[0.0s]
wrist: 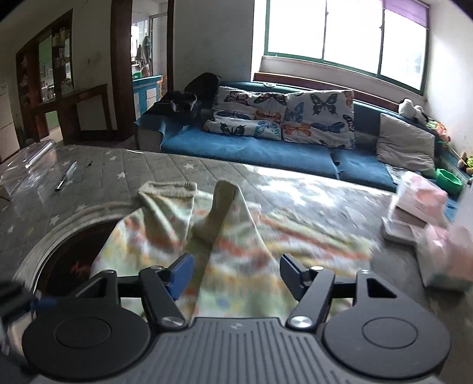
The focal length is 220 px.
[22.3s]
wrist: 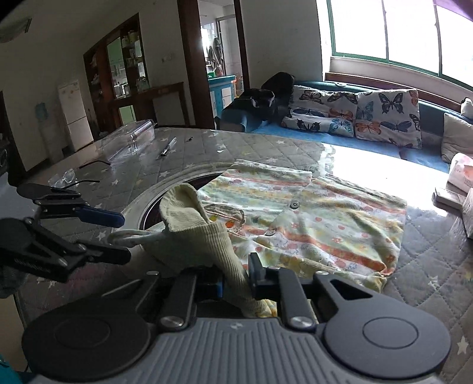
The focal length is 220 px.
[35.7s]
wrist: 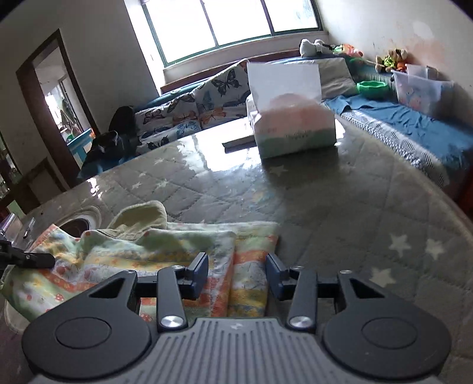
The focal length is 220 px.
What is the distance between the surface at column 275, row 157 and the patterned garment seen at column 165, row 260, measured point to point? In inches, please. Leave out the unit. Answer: 8.7
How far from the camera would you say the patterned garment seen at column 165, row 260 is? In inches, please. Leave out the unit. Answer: 7.2
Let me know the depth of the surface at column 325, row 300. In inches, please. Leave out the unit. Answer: 5.1
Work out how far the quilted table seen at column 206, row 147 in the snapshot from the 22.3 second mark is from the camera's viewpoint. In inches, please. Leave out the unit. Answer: 22.5
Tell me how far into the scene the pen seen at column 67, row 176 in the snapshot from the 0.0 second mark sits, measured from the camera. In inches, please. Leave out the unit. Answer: 16.5
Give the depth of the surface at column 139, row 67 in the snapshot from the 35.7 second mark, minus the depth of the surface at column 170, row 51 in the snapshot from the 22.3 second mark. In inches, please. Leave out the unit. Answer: -25.7
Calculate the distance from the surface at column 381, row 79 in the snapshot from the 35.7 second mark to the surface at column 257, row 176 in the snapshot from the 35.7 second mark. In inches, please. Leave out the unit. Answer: 71.0
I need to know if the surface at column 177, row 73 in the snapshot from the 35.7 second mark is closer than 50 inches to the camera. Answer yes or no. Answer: No
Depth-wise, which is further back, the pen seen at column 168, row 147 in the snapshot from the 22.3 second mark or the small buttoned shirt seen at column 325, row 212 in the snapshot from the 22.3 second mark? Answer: pen
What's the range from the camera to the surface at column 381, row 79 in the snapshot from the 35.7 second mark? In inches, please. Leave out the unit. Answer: 50.3
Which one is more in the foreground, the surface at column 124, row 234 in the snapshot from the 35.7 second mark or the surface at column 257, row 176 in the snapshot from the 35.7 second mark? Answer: surface at column 124, row 234 in the snapshot from the 35.7 second mark
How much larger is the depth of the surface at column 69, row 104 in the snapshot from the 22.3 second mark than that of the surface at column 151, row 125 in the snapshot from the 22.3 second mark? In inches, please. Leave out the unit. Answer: 93.9
